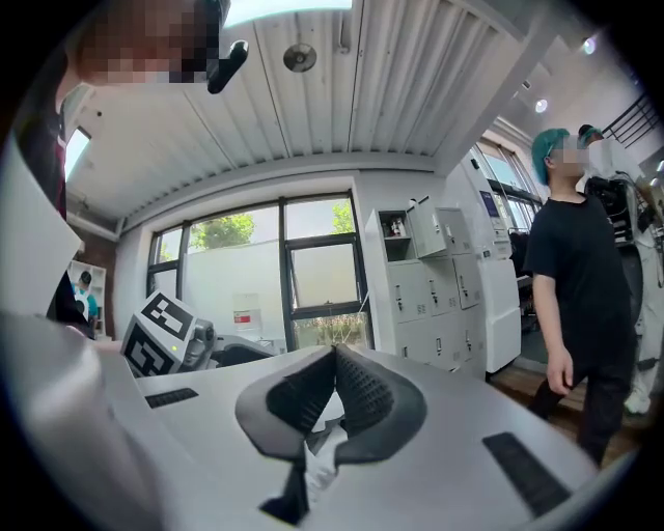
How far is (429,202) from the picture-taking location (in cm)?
104.6

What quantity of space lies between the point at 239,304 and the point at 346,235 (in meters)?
1.457

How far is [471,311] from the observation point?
1102 mm

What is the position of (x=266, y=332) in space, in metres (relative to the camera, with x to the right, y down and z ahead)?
(-0.851, 0.833, 1.835)

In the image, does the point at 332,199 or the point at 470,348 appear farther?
the point at 332,199

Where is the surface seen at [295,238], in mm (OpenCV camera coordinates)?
(-506, -384, 2050)

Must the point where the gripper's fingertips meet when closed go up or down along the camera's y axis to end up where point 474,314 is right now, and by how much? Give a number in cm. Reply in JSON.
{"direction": "down", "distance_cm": 37.5}

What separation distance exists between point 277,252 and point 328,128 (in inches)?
64.51

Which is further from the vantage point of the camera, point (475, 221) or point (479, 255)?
point (475, 221)

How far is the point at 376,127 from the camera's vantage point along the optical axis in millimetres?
1472

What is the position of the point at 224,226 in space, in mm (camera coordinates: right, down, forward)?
(-1642, -610, 2079)

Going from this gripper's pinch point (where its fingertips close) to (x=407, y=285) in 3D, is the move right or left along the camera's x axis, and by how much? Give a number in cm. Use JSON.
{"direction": "right", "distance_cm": 57.0}

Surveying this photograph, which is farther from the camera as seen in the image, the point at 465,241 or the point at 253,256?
the point at 253,256

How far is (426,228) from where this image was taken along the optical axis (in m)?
1.082

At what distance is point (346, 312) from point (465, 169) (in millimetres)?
3218

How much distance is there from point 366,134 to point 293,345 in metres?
2.748

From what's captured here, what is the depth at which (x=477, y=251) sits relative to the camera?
1264 millimetres

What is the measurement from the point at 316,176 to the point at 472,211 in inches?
92.87

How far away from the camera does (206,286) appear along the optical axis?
192.0 centimetres

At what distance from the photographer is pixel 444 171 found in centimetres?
188.7

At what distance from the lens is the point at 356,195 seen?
6.179 feet

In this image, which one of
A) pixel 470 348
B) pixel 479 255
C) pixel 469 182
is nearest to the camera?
pixel 470 348

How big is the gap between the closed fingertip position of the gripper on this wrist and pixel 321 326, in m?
1.920

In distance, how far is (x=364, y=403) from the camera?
0.074m

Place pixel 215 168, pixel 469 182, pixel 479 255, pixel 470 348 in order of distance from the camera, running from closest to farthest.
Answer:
pixel 470 348 < pixel 479 255 < pixel 215 168 < pixel 469 182

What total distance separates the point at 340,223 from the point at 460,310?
5.574ft

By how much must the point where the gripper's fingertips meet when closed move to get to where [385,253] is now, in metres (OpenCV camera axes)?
(0.407, -0.155, 1.066)
